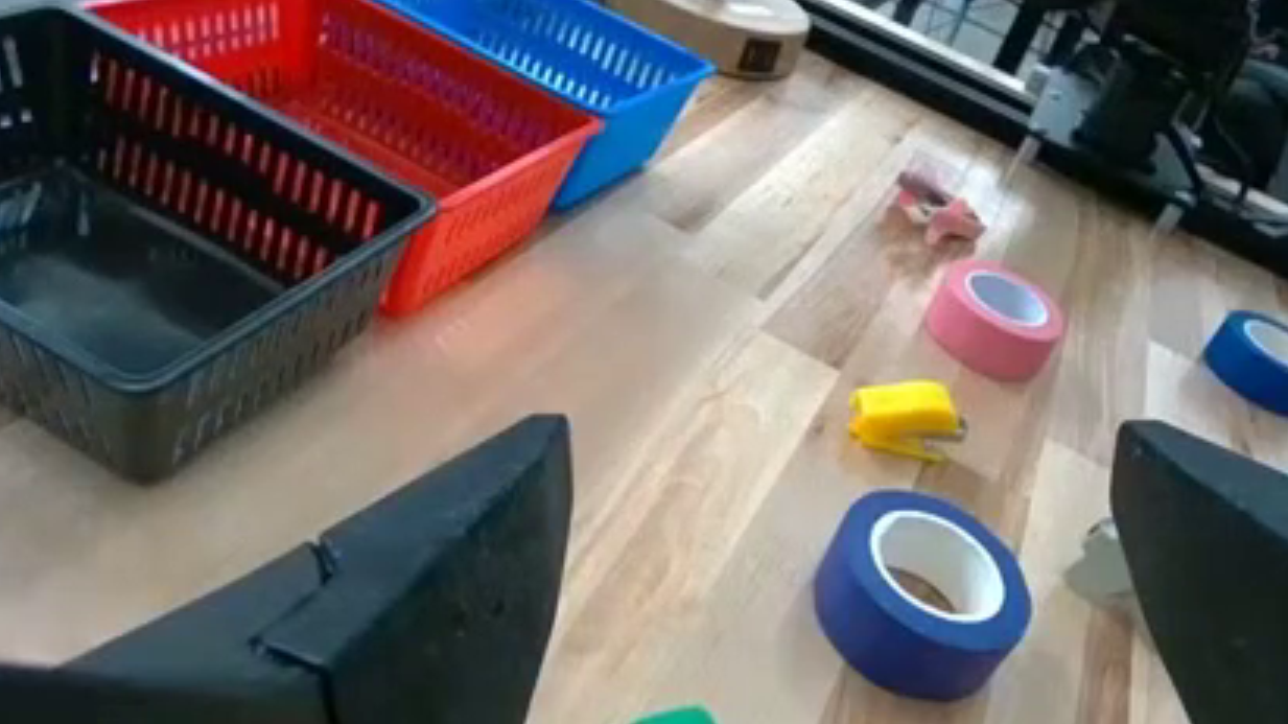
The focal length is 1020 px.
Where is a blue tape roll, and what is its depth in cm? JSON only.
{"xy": [926, 653], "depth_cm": 28.5}
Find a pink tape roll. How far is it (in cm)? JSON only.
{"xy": [994, 314], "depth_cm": 45.7}
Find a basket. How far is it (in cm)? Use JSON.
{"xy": [70, 217], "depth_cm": 33.9}
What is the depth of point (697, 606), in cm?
29.6
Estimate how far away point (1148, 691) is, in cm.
33.1
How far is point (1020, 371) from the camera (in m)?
0.464
